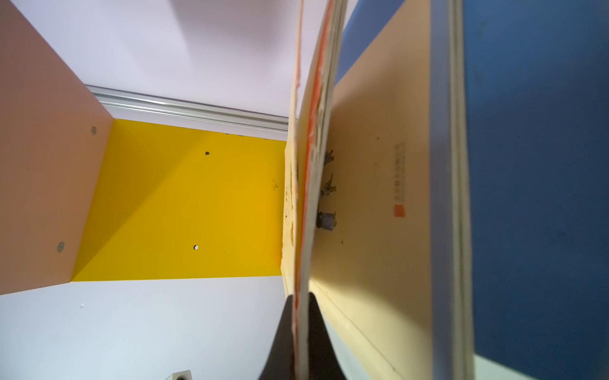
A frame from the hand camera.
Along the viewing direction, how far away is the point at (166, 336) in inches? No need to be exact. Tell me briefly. 21 inches, roughly.
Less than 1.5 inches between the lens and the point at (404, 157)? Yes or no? no
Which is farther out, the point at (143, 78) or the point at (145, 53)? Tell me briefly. That's the point at (143, 78).
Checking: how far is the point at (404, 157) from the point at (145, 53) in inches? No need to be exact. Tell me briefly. Close to 20 inches.
